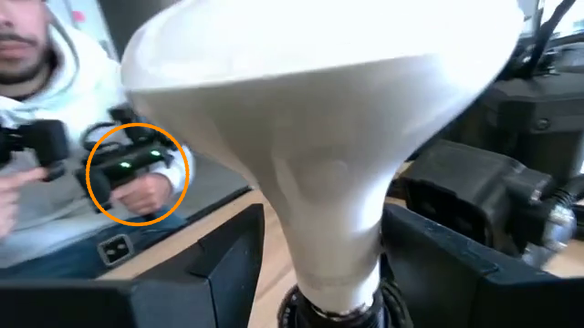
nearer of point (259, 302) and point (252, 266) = Point (252, 266)
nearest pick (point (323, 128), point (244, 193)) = Point (323, 128)
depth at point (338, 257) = 4.0 inches
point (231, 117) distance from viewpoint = 2.5 inches
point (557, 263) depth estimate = 15.5 inches
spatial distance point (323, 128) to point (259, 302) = 15.5 inches
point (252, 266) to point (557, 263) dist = 19.1 inches
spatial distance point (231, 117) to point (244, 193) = 26.5 inches
